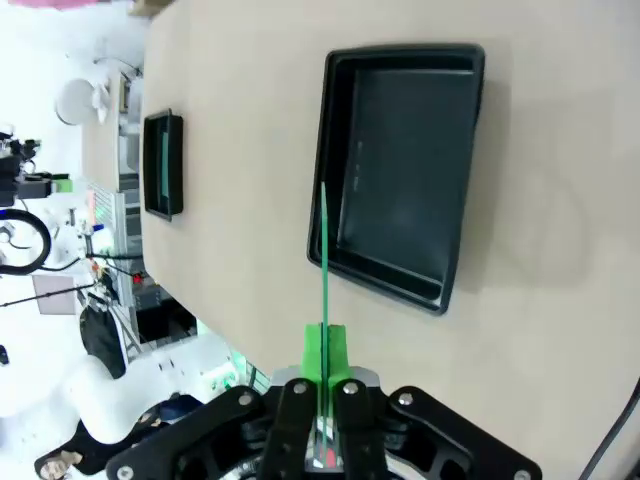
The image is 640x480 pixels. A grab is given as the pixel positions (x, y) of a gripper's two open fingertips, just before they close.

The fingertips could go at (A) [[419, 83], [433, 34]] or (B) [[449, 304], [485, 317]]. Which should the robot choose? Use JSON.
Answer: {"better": "A", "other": "finger_hits_object"}

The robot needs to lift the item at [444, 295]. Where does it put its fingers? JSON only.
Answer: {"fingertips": [[454, 178], [489, 186]]}

